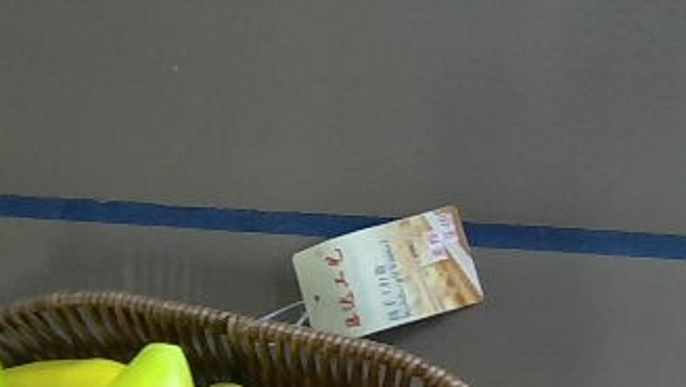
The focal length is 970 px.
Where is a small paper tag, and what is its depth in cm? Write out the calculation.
Pixel: (392, 275)
Edges: (305, 300), (469, 251)
Size in the image = √((469 - 305)² + (300 - 251)²) = 171 px
Actual size ≈ 7.1 cm
Depth = focal length × actual size / size in the image = 970 × 7.1 / 171 = 40.3 cm
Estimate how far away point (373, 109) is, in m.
0.417
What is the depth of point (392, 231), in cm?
40.1
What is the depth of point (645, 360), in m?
0.388
